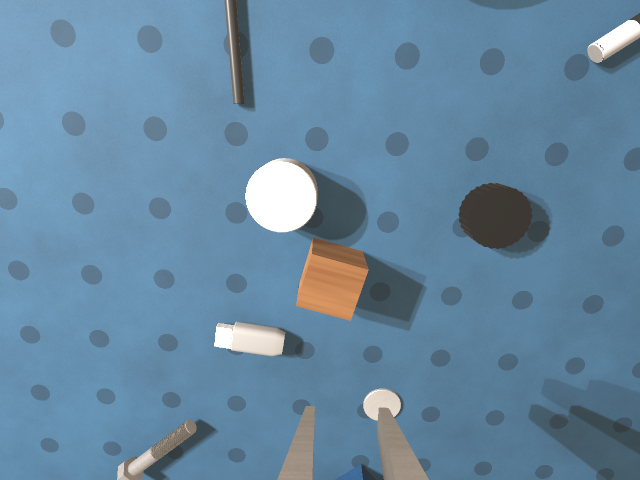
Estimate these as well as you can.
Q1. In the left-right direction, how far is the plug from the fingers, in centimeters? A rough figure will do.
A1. Something like 5 cm left.

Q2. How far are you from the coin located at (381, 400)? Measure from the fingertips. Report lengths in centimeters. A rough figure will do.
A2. Something like 14 cm.

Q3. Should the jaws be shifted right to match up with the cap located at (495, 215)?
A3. Yes

